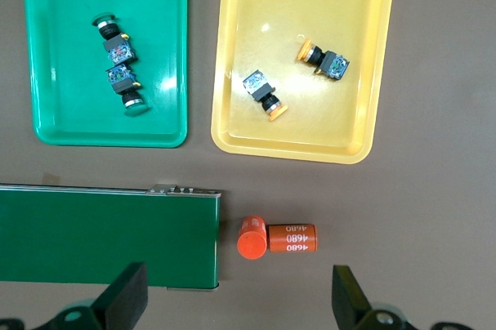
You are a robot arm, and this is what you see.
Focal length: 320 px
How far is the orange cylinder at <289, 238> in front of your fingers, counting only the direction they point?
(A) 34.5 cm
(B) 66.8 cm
A
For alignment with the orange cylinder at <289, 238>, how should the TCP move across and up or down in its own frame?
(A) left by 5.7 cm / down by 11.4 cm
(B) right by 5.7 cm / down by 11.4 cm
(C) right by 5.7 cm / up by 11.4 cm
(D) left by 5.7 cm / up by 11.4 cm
B
